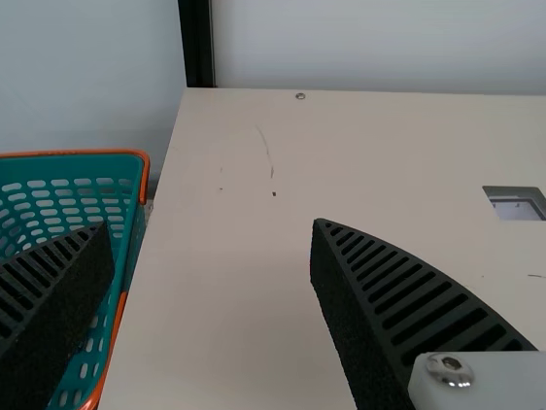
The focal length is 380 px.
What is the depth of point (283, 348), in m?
0.296
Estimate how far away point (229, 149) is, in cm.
45.6
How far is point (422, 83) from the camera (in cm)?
59.6
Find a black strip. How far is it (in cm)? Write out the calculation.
Position in the image: (190, 17)
Edges: (183, 44), (212, 42)
Apparent size = √((212 − 183)² + (44 − 42)²) = 29 px
Real size ≈ 4.0 cm
Distance from the camera = focal length × real size ÷ apparent size = 380 × 4.0 ÷ 29 = 52.4 cm
